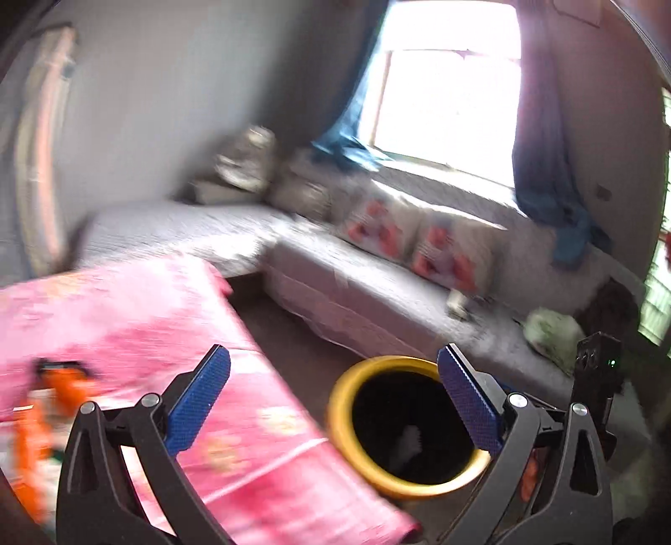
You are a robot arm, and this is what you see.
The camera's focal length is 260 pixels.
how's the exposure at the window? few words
blown out, overexposed

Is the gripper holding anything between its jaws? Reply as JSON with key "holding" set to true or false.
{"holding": false}

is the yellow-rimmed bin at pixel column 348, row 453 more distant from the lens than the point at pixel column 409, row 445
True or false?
False.

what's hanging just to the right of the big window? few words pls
a blue curtain

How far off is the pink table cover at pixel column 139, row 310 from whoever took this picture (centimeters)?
35.7cm.

